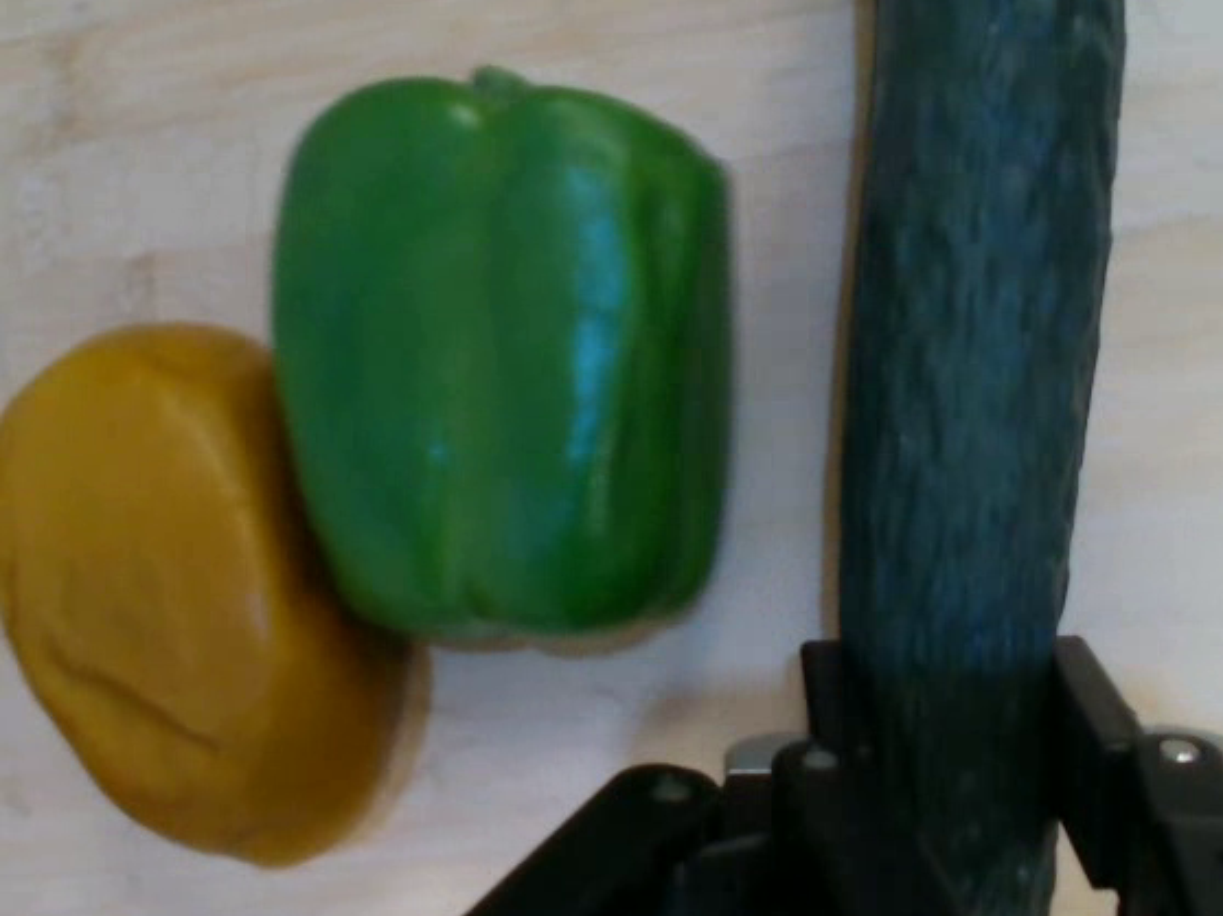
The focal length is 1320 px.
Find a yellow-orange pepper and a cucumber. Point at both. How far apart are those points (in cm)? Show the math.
Yellow-orange pepper: pixel (174, 601), depth ≈ 18.1 cm
Cucumber: pixel (976, 445), depth ≈ 16.9 cm
Difference in the image plane ≈ 10.9 cm
Depth difference = 18.1 - 16.9 = 1.2 cm
Distance = √(difference in the image plane² + depth difference²) = √(10.9² + 1.2²) = 11.0 cm
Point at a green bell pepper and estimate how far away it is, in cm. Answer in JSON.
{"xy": [511, 358], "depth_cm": 16.7}
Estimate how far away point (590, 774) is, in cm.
23.8
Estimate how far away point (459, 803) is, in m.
0.241
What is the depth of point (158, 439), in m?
0.183
